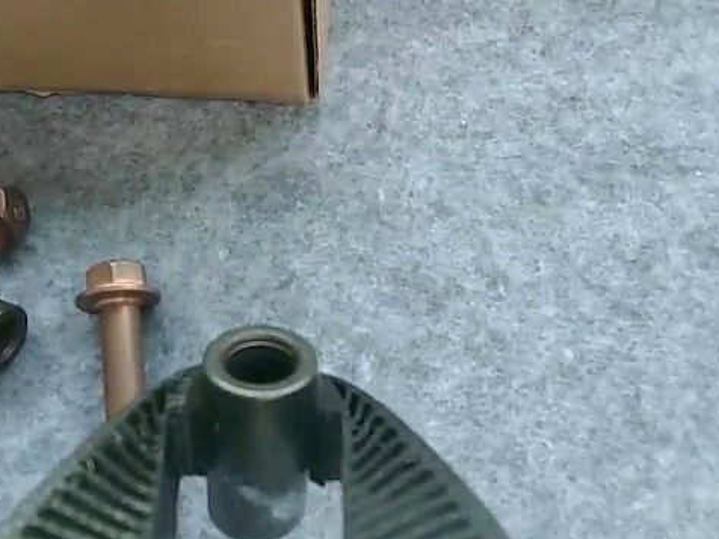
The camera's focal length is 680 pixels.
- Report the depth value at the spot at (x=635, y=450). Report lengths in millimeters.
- ~165 millimetres
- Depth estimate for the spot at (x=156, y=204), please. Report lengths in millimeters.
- ~186 millimetres
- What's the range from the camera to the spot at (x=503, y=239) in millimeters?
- ~183 millimetres
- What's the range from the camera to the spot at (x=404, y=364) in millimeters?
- ~170 millimetres
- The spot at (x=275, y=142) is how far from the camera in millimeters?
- ~194 millimetres
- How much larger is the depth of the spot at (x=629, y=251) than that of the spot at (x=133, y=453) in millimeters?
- ~82 millimetres
